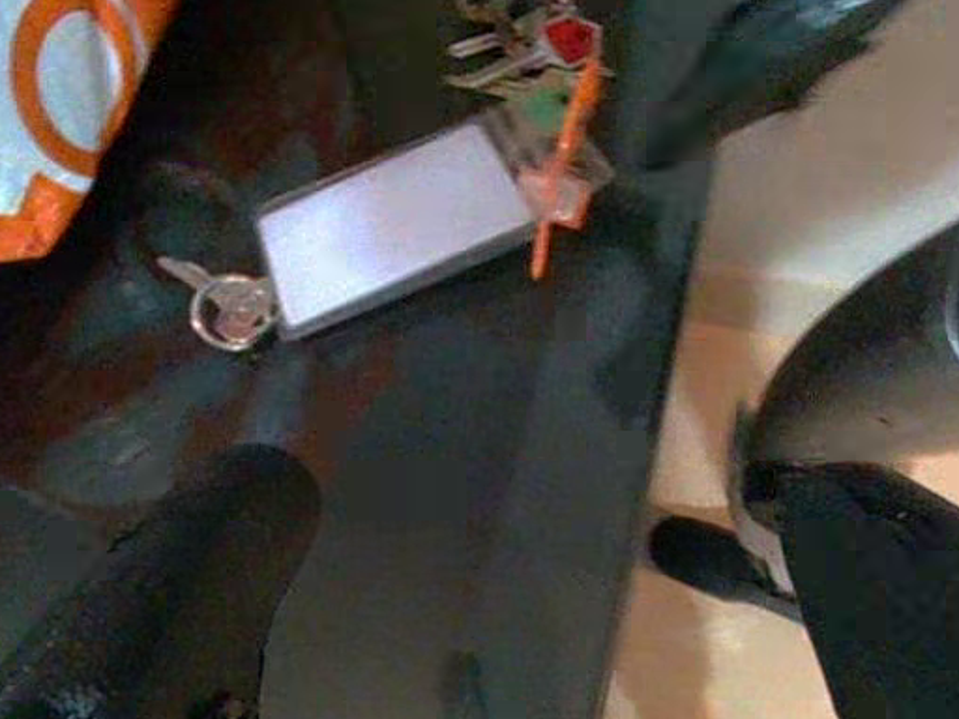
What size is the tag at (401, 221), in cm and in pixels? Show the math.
Real span ≈ 8.5 cm
Opposite edges: (269, 276), (513, 176)
Apparent span = sqrt((513 - 269)^2 + (276 - 176)^2) = 264 px
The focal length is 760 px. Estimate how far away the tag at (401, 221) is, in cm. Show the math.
Depth = focal length * real span / apparent span = 760 * 8.5 / 264 = 24.5 cm
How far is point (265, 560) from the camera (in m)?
0.082
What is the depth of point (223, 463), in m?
0.084
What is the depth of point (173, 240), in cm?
25.6
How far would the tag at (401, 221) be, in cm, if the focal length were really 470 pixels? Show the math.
Depth = focal length * real span / apparent span = 470 * 8.5 / 264 = 15.1 cm
